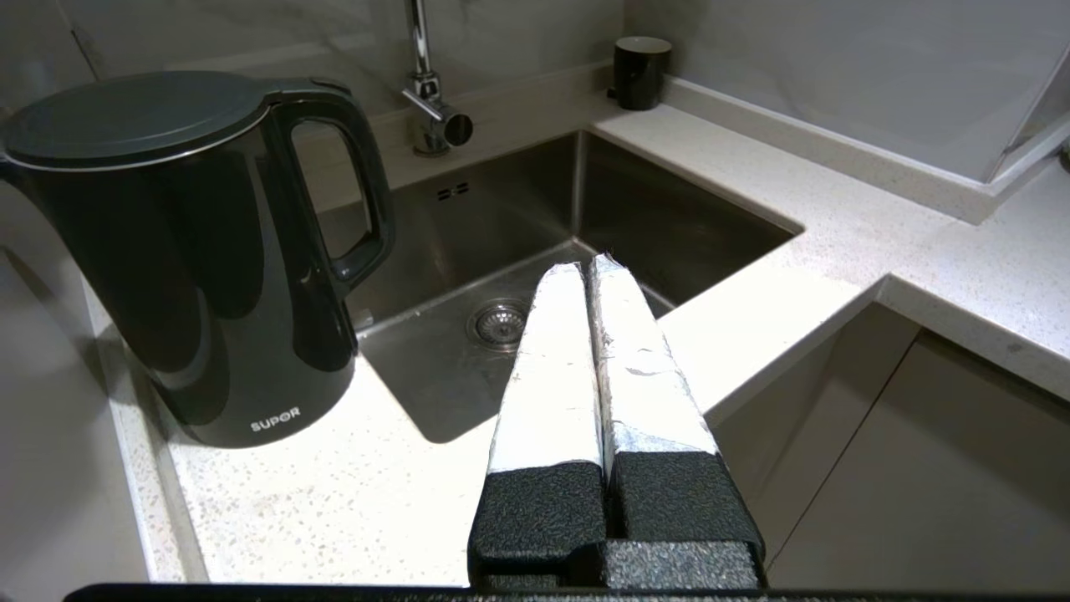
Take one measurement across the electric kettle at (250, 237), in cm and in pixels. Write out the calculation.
Actual span ≈ 24.2 cm
Endpoints: (132, 76), (350, 374)
Span in the image = √((350 - 132)² + (374 - 76)²) = 369 px
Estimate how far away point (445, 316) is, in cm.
77.4
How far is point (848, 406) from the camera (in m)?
0.670
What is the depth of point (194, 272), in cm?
30.5
